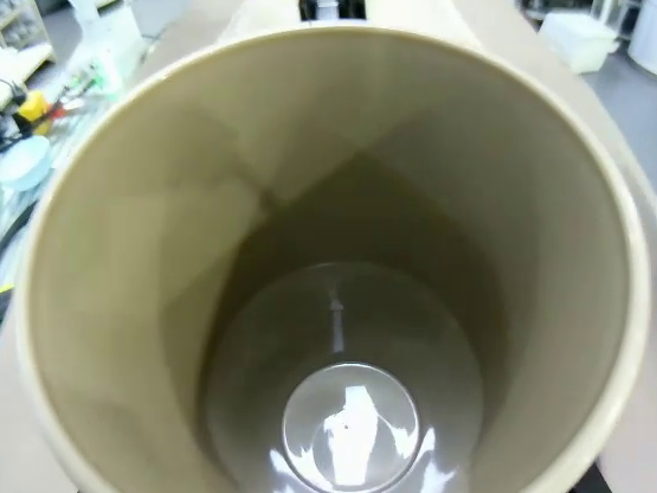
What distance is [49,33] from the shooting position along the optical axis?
3342 millimetres

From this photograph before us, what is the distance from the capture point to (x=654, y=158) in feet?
5.40

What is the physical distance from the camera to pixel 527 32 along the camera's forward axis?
0.54m

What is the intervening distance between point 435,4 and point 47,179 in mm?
697

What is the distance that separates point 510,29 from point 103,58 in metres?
0.74

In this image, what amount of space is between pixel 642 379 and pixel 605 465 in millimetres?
70

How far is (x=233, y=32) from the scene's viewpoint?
56.1cm

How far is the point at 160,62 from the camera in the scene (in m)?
0.54

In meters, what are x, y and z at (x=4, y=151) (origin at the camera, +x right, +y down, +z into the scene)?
(-0.655, -0.199, 0.679)

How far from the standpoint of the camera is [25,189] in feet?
2.00

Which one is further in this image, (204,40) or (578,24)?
(578,24)

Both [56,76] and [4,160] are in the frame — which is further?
[56,76]

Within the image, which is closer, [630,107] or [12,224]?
[12,224]

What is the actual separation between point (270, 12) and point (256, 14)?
0.02 m

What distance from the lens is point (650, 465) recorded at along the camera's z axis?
198mm

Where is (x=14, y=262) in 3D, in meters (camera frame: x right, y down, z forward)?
(-0.474, 0.019, 0.528)

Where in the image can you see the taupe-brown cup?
[334,326]

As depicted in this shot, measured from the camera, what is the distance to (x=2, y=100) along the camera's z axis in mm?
770
